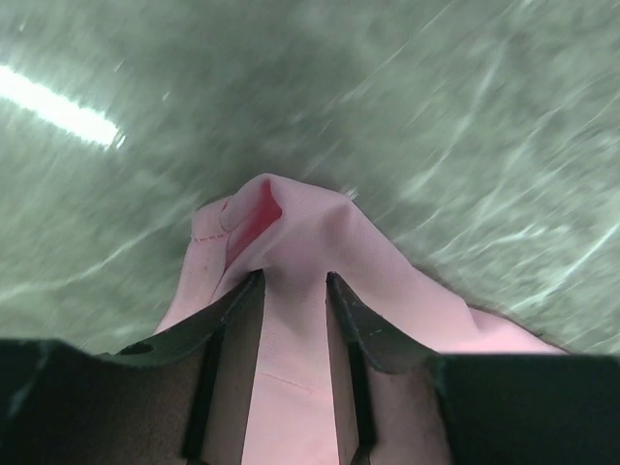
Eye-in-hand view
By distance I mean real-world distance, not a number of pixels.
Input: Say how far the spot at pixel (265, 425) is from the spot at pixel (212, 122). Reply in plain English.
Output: Straight-line distance, the spot at pixel (265, 425) to the spot at pixel (212, 122): 16.8 cm.
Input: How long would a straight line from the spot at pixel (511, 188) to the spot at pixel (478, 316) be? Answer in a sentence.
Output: As the crow flies, the spot at pixel (511, 188) to the spot at pixel (478, 316) is 8.0 cm.
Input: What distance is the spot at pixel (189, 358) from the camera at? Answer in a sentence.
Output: The estimated depth of the spot at pixel (189, 358) from the camera is 6.6 cm.
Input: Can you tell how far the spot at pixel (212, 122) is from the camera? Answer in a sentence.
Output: The spot at pixel (212, 122) sits 11.5 cm from the camera.
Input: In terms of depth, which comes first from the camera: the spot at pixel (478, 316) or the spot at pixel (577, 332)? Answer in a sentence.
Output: In this photo, of the spot at pixel (478, 316) and the spot at pixel (577, 332), the one closer to the camera is the spot at pixel (478, 316).
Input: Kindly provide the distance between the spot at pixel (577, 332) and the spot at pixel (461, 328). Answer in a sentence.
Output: The estimated distance from the spot at pixel (461, 328) to the spot at pixel (577, 332) is 10.0 cm.
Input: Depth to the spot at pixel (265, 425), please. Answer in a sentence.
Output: Measured from the camera, the spot at pixel (265, 425) is 20.9 cm away.
